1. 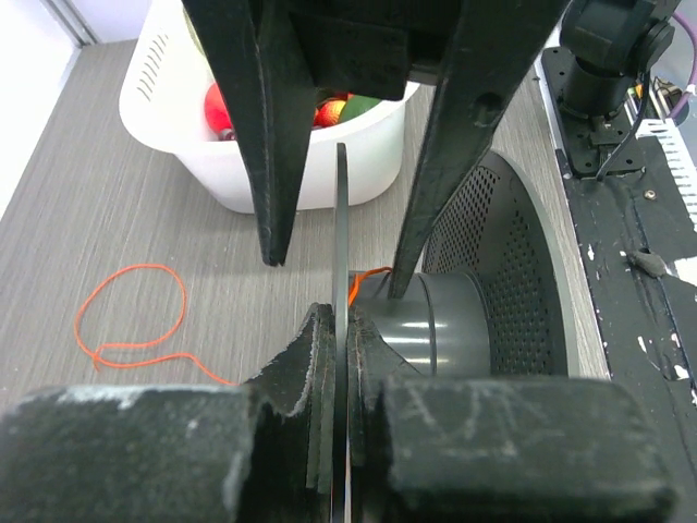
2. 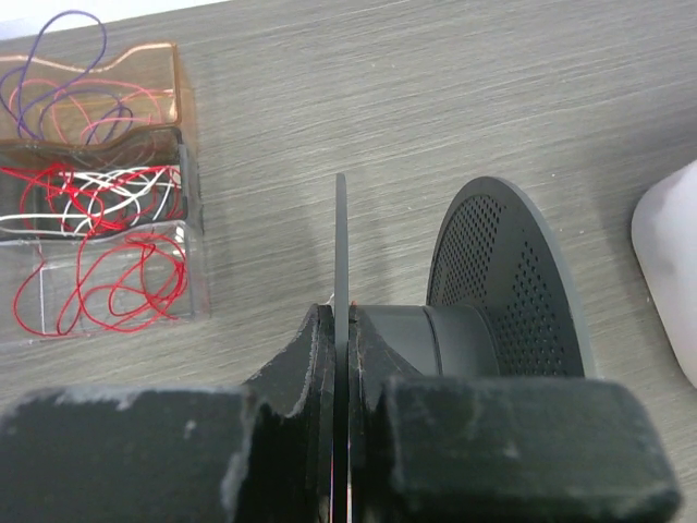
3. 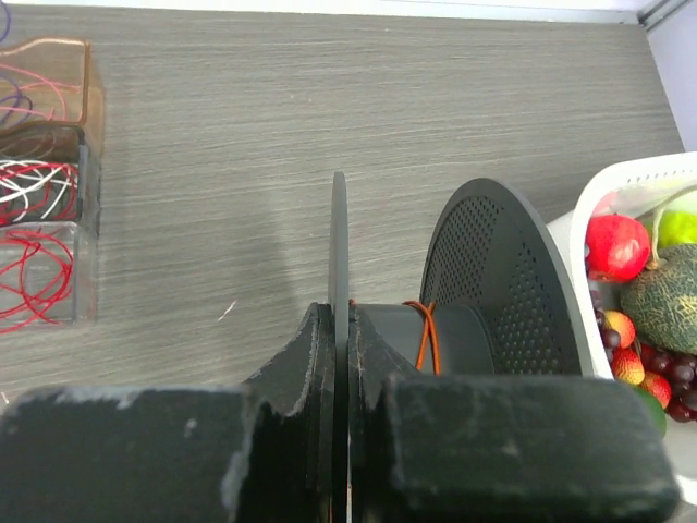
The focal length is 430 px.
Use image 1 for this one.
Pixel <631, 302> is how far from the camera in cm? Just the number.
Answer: 38.6
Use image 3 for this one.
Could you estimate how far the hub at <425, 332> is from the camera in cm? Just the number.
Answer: 18.4
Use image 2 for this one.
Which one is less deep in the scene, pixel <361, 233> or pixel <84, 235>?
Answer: pixel <84, 235>
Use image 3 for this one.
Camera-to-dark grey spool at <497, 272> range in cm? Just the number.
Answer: 17.5
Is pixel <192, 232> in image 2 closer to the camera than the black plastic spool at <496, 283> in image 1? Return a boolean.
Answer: False
